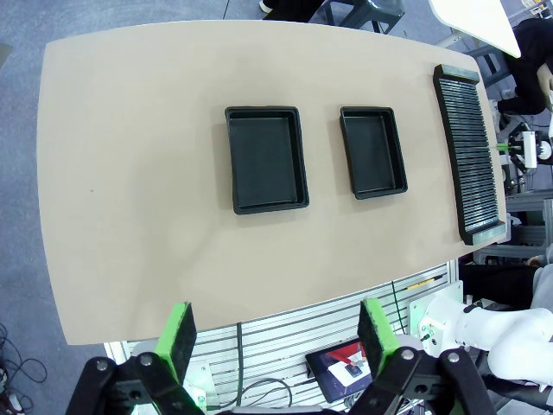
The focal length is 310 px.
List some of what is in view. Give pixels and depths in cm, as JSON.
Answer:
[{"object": "rack", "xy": [467, 156], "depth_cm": 71.9}]

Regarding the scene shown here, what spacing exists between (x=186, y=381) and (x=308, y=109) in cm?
66.3

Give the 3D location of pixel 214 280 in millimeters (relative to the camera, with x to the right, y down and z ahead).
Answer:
(-111, 123, 542)

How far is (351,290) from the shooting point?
2.054 feet

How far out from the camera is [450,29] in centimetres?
202.8

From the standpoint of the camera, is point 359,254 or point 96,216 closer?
point 96,216

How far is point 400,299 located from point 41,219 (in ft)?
2.928

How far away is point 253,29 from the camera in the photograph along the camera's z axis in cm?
57.1

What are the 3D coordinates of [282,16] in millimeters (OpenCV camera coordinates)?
(25, -923, 1280)

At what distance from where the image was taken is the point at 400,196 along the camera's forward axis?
668mm

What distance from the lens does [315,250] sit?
1.975ft

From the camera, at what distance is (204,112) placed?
540 millimetres

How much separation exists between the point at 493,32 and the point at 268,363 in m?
1.410

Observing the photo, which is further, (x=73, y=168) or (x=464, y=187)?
(x=464, y=187)

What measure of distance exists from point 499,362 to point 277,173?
660 mm

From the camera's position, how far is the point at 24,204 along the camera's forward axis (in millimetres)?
1101

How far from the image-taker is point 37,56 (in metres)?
1.094

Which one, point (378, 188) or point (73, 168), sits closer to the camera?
point (73, 168)
